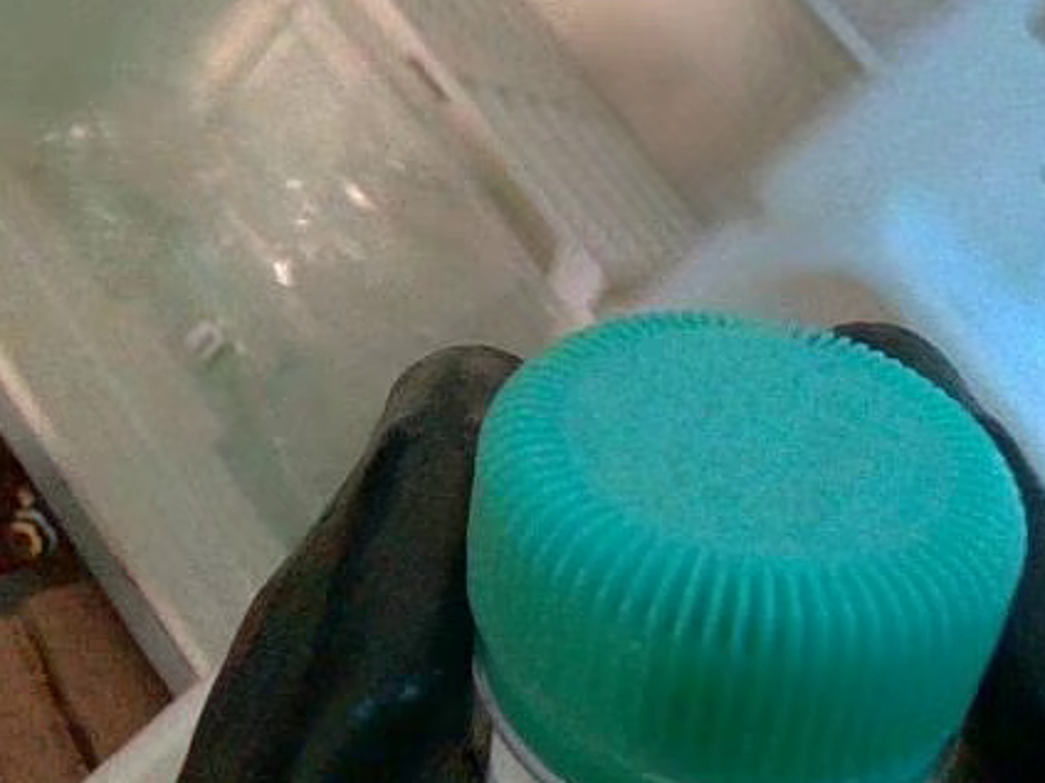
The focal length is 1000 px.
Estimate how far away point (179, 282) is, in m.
0.571
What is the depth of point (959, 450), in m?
0.064
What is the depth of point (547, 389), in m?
0.065
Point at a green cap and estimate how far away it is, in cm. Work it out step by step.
Pixel: (744, 534)
Opposite edges: (470, 544), (1002, 624)
Size in the image = √((1002 - 470)² + (624 - 544)²) = 538 px
Physical size ≈ 3.2 cm
Depth = focal length · physical size / size in the image = 1000 · 3.2 / 538 = 5.9 cm
